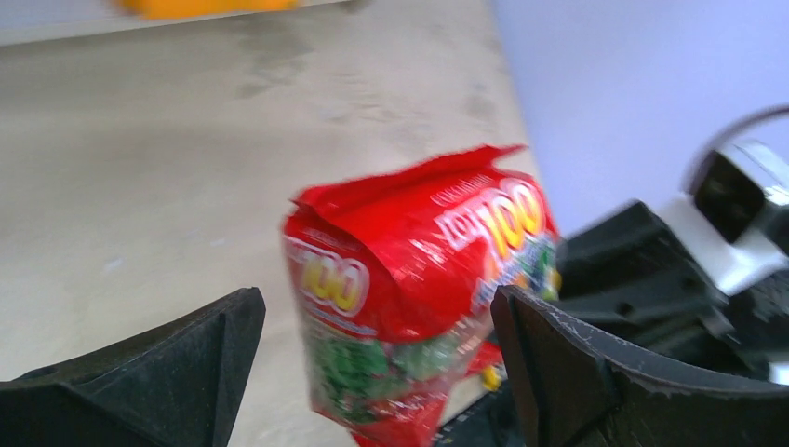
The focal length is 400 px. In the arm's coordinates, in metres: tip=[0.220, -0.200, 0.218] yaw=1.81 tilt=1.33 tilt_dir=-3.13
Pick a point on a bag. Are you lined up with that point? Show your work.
Bag: pixel (409, 239)
Going straight down, the gripper lands at: (379, 294)
Offset right in the image ≈ -0.001 m
Offset up in the image ≈ 0.017 m
Image right, in the arm's axes = (cos(yaw), sin(yaw)) = (cos(1.81), sin(1.81)) = (-0.237, 0.972)
Image up, in the arm's axes = (-sin(yaw), cos(yaw)) = (-0.972, -0.237)
Move = offset right × image right + offset up × image up = -0.001 × (-0.237, 0.972) + 0.017 × (-0.972, -0.237) = (-0.016, -0.005) m
Target = tip + move = (0.220, -0.200) + (-0.016, -0.005) = (0.204, -0.205) m
Length of the move = √((-0.016)² + (-0.005)²) = 0.017 m
Lined up (within 0.02 m)? 0.017 < 0.02, so yes
